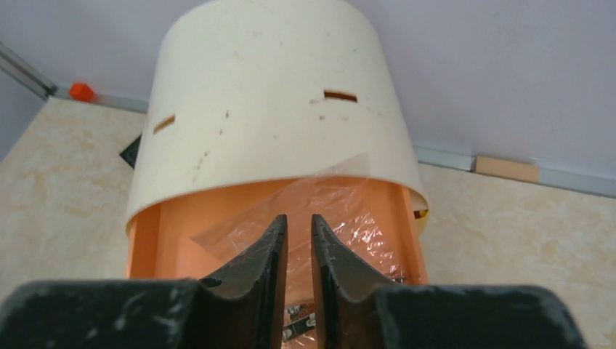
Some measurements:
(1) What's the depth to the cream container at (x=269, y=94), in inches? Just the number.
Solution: 7.4
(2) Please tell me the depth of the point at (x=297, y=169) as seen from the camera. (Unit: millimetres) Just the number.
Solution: 163
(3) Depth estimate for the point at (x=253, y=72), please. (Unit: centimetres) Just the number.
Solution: 19.7
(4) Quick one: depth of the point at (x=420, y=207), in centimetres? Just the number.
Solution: 21.2
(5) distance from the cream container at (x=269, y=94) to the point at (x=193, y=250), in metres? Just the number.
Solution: 0.124
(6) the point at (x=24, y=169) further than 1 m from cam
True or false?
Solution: false
